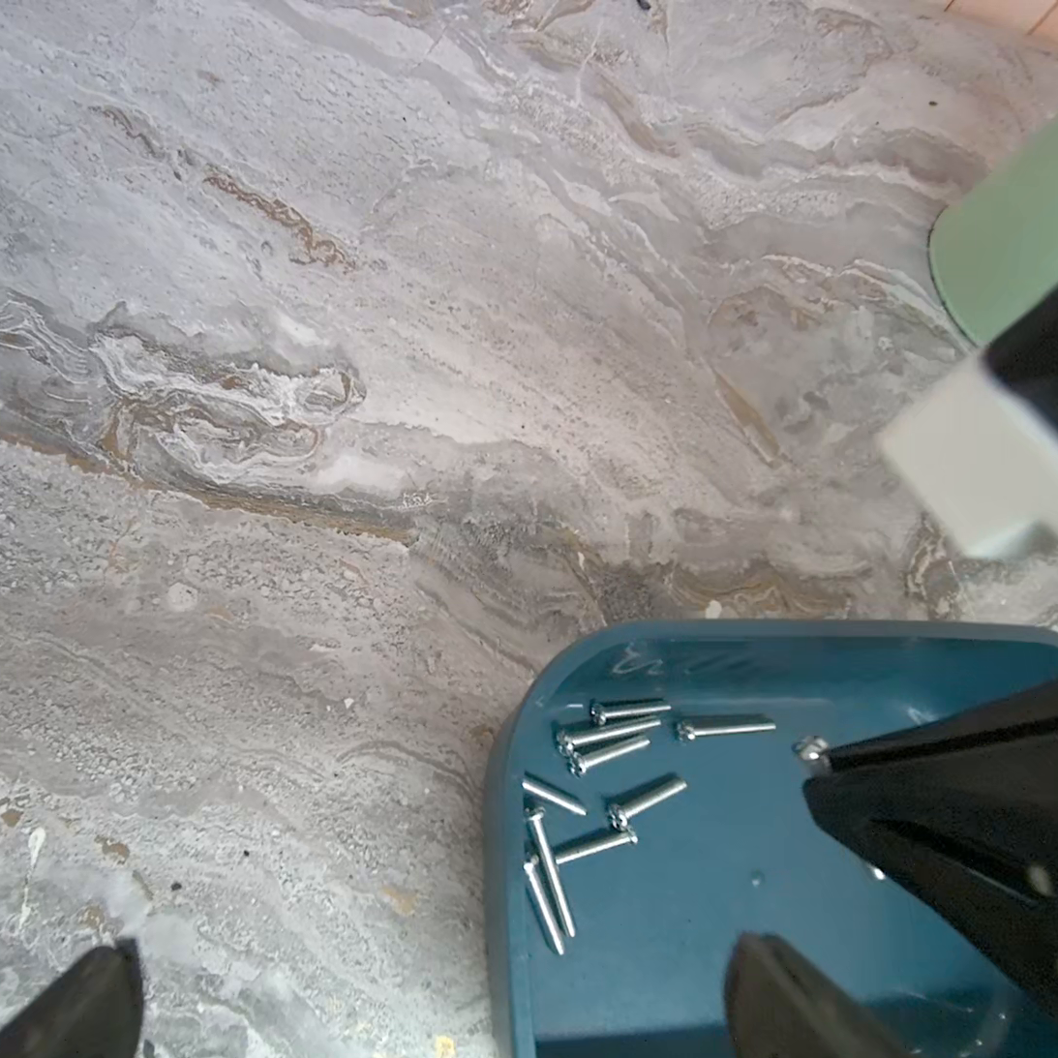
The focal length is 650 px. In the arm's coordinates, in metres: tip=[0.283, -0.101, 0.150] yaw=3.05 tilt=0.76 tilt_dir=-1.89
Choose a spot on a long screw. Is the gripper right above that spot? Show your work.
Long screw: pixel (557, 889)
Where the gripper would land: (353, 860)
Error right in the picture ≈ 0.072 m
Error up in the picture ≈ -0.009 m
Picture right, in the arm's axes = (cos(yaw), sin(yaw)) = (cos(3.05), sin(3.05)) = (-0.996, 0.091)
Picture up, in the arm's axes = (-sin(yaw), cos(yaw)) = (-0.091, -0.996)
Move = error right · picture right + error up · picture up = 0.072 · (-0.996, 0.091) + (-0.009) · (-0.091, -0.996) = (-0.071, 0.016) m
New position = tip + move = (0.283, -0.101) + (-0.071, 0.016) = (0.212, -0.085) m
Length of the move = √((-0.071)² + 0.016²) = 0.073 m
Lined up (within 0.02 m)? 0.073 ≥ 0.02, so no
